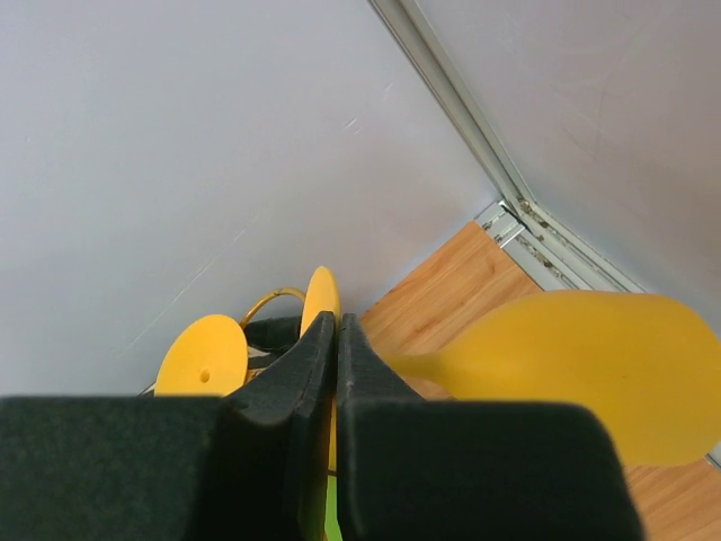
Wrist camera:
The estimated depth of the spot at pixel [275, 253] from the camera is 56 cm.
Going straight from the spot at pixel [105, 27] to the spot at pixel [275, 253] covers 29 cm.
The z-distance from the camera to the spot at pixel [350, 125] is 49 cm.
